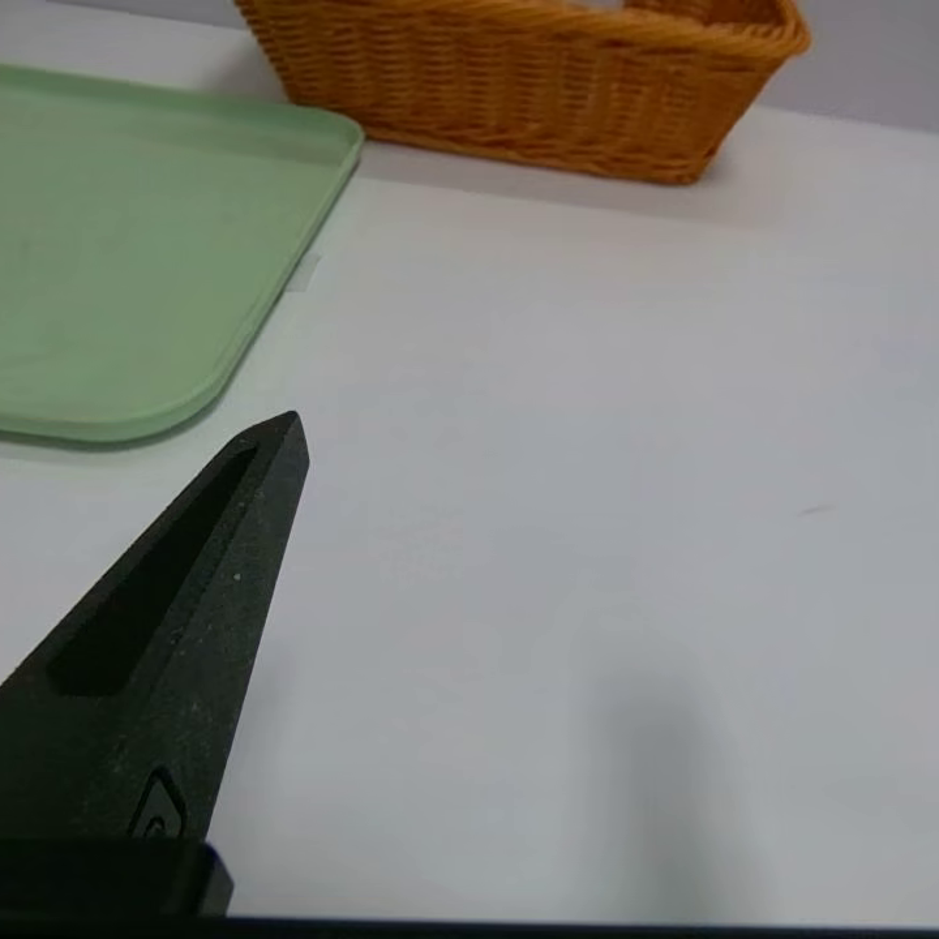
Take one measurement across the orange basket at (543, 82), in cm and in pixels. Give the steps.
True span ≈ 23.9 cm
Edge pixels: (287, 91), (758, 91)
Apparent span = 758 − 287 = 471 px
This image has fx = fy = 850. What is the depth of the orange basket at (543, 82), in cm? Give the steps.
Distance = focal length × true span ÷ apparent span = 850 × 23.9 ÷ 471 = 43.1 cm
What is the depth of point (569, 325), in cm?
34.0
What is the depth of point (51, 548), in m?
0.23
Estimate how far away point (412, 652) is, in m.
0.21
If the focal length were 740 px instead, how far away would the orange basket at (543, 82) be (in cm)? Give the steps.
Distance = focal length × true span ÷ apparent span = 740 × 23.9 ÷ 471 = 37.5 cm
